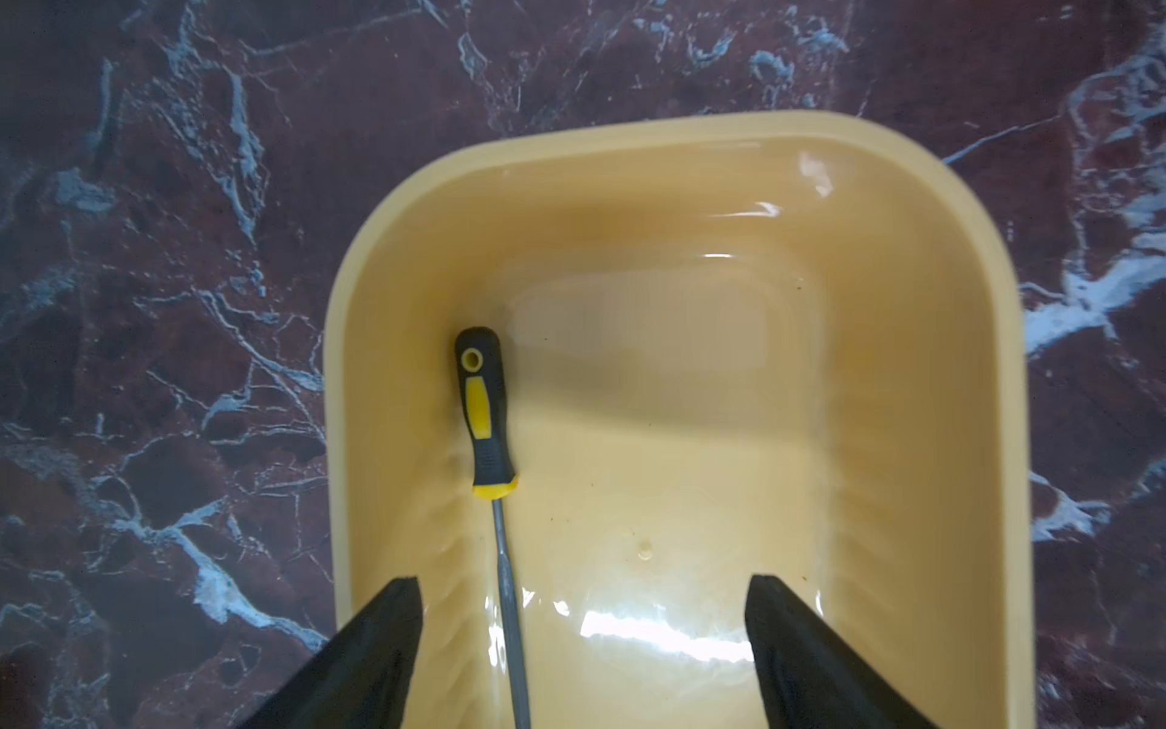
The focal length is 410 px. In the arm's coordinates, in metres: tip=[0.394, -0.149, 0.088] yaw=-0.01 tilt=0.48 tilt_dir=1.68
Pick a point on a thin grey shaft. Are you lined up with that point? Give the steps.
Thin grey shaft: pixel (512, 633)
Spot straight below the gripper: (593, 500)
Gap right in the image ≈ -0.033 m
Gap up in the image ≈ -0.051 m
Image right, in the arm's axes = (cos(yaw), sin(yaw)) = (cos(-0.01), sin(-0.01)) = (1.000, -0.010)
Image up, in the arm's axes = (-sin(yaw), cos(yaw)) = (0.010, 1.000)
Move = gap right · image right + gap up · image up = -0.033 · (1.000, -0.010) + (-0.051) · (0.010, 1.000) = (-0.034, -0.051) m
Goal = tip + move = (0.394, -0.149) + (-0.034, -0.051) = (0.360, -0.200) m
Distance to move = √((-0.034)² + (-0.051)²) = 0.061 m
Lined up (within 0.02 m)? 0.061 ≥ 0.02, so no
